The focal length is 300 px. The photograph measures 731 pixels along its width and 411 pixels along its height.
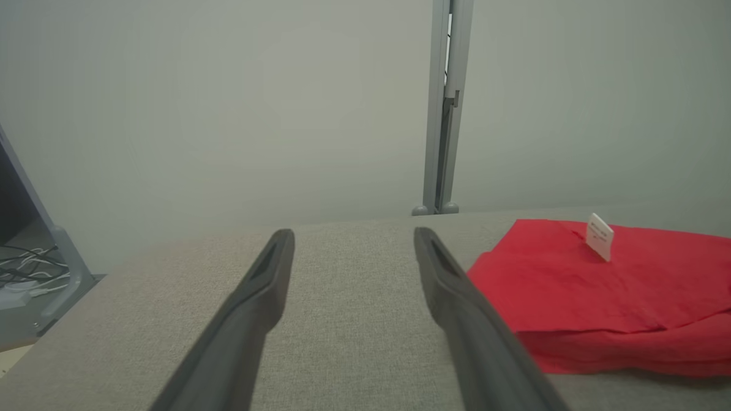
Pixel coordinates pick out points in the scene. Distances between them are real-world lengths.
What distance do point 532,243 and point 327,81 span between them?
503 mm

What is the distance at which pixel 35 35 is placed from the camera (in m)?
0.557

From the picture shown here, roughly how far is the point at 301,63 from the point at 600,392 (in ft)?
2.108

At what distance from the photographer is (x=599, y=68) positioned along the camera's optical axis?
2.005 ft

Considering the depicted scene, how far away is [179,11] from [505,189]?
31.00 inches

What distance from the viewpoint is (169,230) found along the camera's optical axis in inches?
30.34

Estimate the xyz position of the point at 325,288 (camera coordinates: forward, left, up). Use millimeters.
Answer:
(302, 41, -85)

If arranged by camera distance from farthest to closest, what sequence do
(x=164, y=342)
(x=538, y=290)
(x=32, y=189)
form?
1. (x=32, y=189)
2. (x=164, y=342)
3. (x=538, y=290)

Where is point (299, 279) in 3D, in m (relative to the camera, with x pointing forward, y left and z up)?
(0.321, 0.071, -0.080)

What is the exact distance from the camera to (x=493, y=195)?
74.7 centimetres

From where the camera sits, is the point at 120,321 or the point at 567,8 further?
the point at 567,8

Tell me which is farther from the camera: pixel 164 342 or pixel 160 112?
pixel 160 112

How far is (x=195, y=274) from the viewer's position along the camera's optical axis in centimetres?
34.6

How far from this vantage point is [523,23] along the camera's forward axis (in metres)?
0.581

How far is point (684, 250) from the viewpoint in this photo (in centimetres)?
23.7

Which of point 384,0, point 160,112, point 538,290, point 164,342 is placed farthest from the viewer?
point 160,112

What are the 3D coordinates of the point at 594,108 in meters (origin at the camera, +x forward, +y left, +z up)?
(0.647, -0.494, 0.209)

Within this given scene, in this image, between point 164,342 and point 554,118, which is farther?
point 554,118

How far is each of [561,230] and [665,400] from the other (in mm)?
138

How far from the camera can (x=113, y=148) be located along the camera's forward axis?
670 millimetres

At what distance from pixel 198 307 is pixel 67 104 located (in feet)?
2.194

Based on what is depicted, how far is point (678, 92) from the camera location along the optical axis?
62.8 centimetres

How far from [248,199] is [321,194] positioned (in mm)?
181
